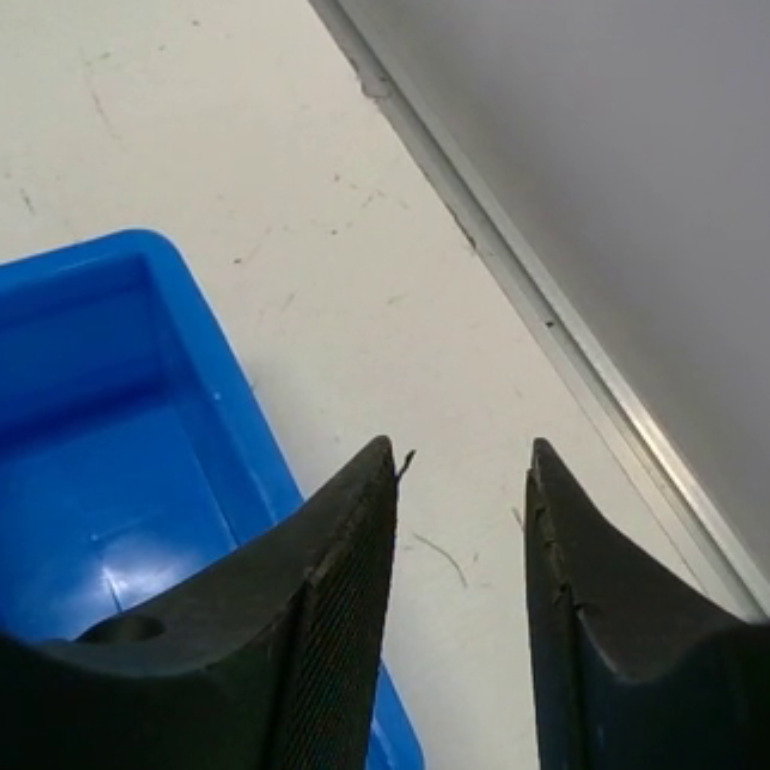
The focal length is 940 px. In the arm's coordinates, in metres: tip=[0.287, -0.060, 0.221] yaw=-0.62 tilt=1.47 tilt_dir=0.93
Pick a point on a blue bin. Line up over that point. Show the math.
Blue bin: at (80, 450)
Spot straight below the gripper: (361, 728)
Offset right in the picture ≈ -0.112 m
Offset up in the picture ≈ 0.091 m
Picture right, in the arm's axes = (cos(yaw), sin(yaw)) = (cos(-0.62), sin(-0.62)) = (0.814, -0.581)
Picture up, in the arm's axes = (-sin(yaw), cos(yaw)) = (0.581, 0.814)
Move = offset right · picture right + offset up · picture up = -0.112 · (0.814, -0.581) + 0.091 · (0.581, 0.814) = (-0.038, 0.139) m
Target = tip + move = (0.287, -0.060) + (-0.038, 0.139) = (0.249, 0.079) m
Length of the move = √((-0.038)² + 0.139²) = 0.144 m
Lined up before moving (within 0.02 m)? 0.144 ≥ 0.02, so no
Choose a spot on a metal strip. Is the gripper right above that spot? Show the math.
Metal strip: at (697, 524)
Spot straight below the gripper: (361, 728)
Offset right in the picture ≈ 0.138 m
Offset up in the picture ≈ 0.092 m
Picture right, in the arm's axes = (cos(yaw), sin(yaw)) = (cos(-0.62), sin(-0.62)) = (0.814, -0.581)
Picture up, in the arm's axes = (-sin(yaw), cos(yaw)) = (0.581, 0.814)
Move = offset right · picture right + offset up · picture up = 0.138 · (0.814, -0.581) + 0.092 · (0.581, 0.814) = (0.166, -0.005) m
Target = tip + move = (0.287, -0.060) + (0.166, -0.005) = (0.453, -0.065) m
Length of the move = √(0.166² + (-0.005)²) = 0.166 m
Lined up (within 0.02 m)? 0.166 ≥ 0.02, so no
